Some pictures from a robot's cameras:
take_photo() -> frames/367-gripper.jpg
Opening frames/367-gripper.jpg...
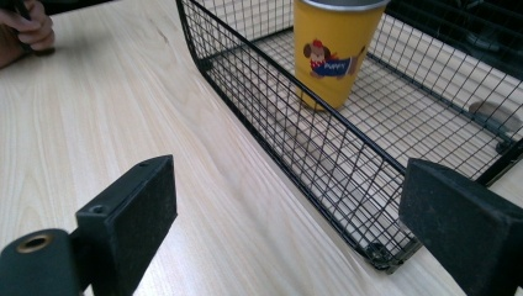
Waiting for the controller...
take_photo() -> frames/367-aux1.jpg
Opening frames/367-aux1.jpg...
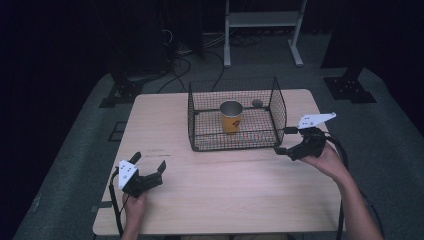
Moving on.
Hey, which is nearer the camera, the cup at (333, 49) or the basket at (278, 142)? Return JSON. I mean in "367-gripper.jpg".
{"answer": "cup"}
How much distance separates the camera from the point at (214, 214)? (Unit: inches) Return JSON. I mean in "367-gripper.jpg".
{"answer_in": 8.9}
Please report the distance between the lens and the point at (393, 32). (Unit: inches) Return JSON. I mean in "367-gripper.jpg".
{"answer_in": 15.3}
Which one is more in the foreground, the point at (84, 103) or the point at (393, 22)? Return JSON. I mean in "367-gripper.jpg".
{"answer": "point at (84, 103)"}
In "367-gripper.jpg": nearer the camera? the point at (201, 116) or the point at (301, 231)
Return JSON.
{"answer": "point at (301, 231)"}
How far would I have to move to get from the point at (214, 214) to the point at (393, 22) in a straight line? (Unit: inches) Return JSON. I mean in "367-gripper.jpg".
{"answer_in": 15.1}
